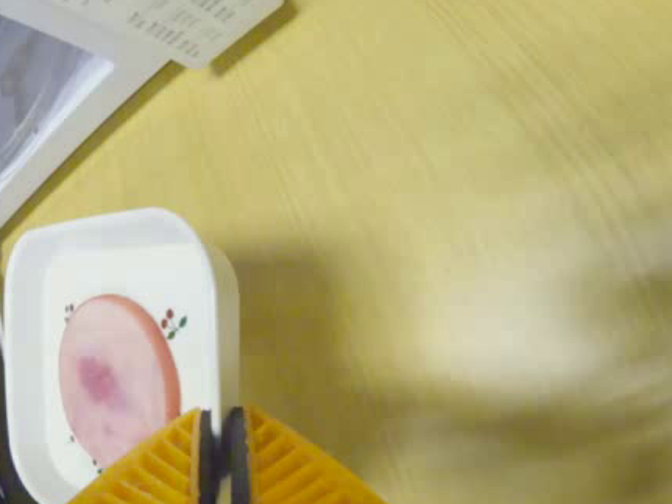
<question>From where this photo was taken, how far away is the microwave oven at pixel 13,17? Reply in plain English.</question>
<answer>The depth of the microwave oven at pixel 13,17 is 213 millimeters.</answer>
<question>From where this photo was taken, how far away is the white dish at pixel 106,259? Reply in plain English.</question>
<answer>The depth of the white dish at pixel 106,259 is 202 millimeters.</answer>
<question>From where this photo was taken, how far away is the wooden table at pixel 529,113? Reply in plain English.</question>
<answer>The depth of the wooden table at pixel 529,113 is 218 millimeters.</answer>
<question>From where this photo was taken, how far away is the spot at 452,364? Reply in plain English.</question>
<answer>The depth of the spot at 452,364 is 221 millimeters.</answer>
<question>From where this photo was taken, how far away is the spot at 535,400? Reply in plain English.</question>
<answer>The depth of the spot at 535,400 is 201 millimeters.</answer>
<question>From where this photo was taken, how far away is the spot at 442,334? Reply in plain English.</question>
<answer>The depth of the spot at 442,334 is 225 millimeters.</answer>
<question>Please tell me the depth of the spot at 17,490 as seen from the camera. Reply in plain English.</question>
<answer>Looking through the camera, the spot at 17,490 is about 298 millimeters away.</answer>
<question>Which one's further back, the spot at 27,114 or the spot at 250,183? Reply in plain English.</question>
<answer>Of the spot at 27,114 and the spot at 250,183, the one with the larger depth is the spot at 27,114.</answer>
